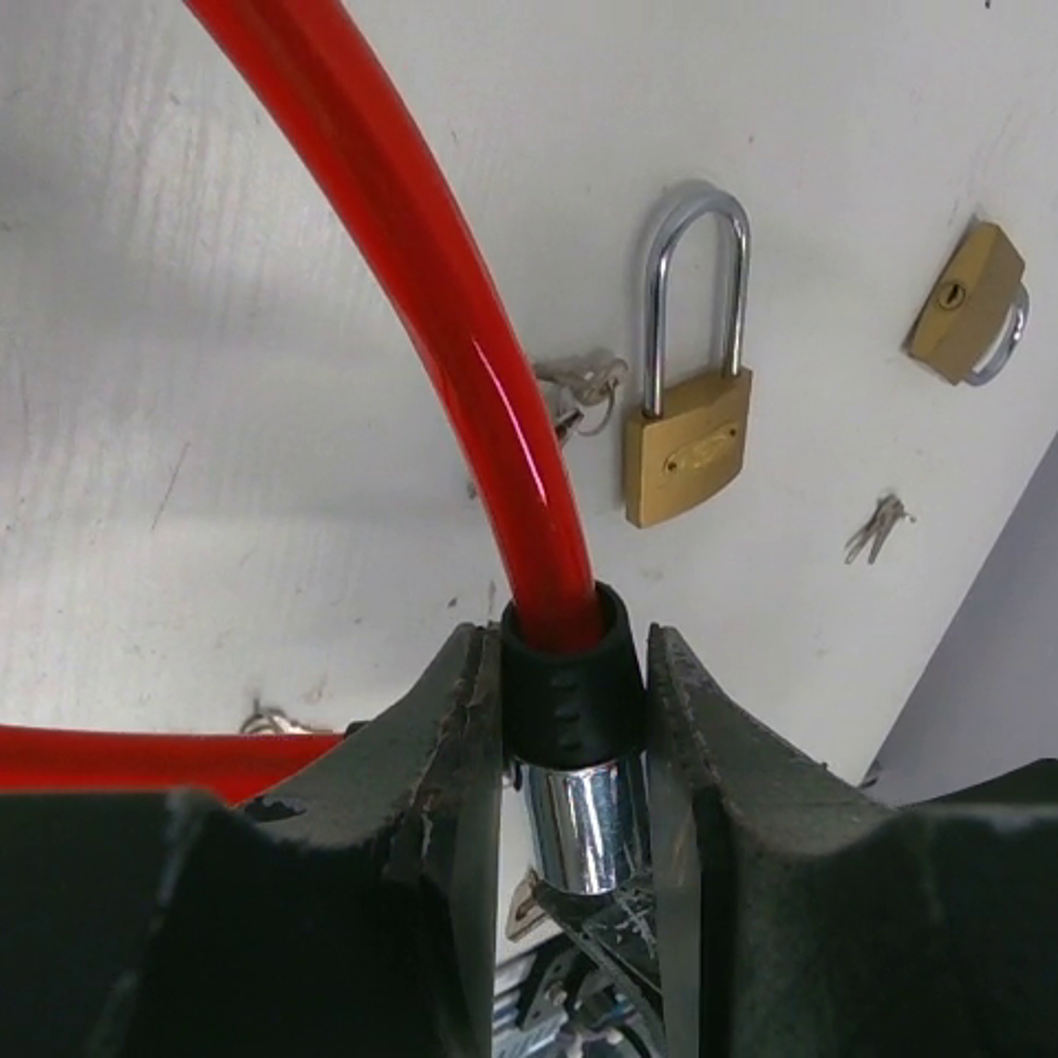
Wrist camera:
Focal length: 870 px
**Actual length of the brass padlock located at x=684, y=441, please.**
approximately 114 mm

